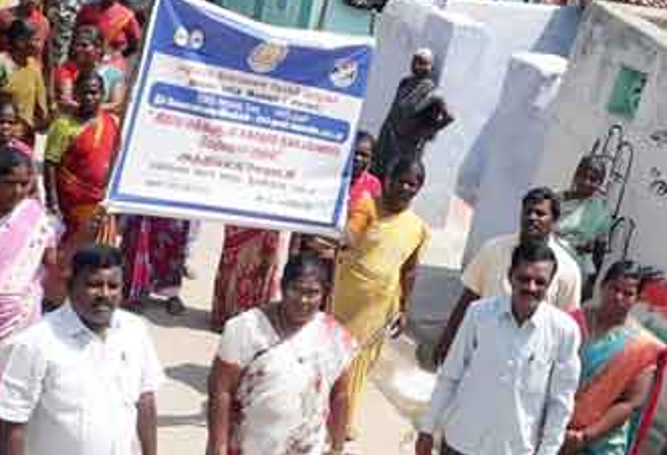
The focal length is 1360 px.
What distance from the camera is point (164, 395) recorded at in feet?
24.2

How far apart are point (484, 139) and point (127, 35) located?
12.1 feet

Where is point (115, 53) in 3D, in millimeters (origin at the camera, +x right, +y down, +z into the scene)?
(-1432, -1142, 9099)

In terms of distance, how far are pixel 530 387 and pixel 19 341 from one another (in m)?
1.98

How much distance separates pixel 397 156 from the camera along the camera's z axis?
944 cm

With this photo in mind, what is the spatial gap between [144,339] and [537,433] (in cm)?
166

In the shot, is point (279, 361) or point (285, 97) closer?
point (279, 361)

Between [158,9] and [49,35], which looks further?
[49,35]

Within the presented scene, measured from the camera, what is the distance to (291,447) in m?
4.96

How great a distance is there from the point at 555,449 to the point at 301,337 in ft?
3.82

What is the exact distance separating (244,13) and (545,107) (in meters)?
6.96

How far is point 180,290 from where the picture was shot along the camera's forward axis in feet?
29.3

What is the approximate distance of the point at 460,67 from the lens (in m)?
11.5

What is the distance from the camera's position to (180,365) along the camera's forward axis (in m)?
7.82

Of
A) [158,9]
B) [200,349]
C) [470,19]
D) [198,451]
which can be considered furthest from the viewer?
[470,19]

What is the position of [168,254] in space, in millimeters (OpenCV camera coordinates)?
(-1024, 172, 8462)

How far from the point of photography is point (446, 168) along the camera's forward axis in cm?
1171

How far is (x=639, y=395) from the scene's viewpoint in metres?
5.48

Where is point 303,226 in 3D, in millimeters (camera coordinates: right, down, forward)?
(-138, -3, 6275)

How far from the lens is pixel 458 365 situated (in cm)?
527

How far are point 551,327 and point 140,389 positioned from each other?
64.0 inches

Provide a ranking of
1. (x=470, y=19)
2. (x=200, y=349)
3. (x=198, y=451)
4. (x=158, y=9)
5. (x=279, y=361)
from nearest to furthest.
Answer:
1. (x=279, y=361)
2. (x=158, y=9)
3. (x=198, y=451)
4. (x=200, y=349)
5. (x=470, y=19)

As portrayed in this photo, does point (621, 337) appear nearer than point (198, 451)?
Yes
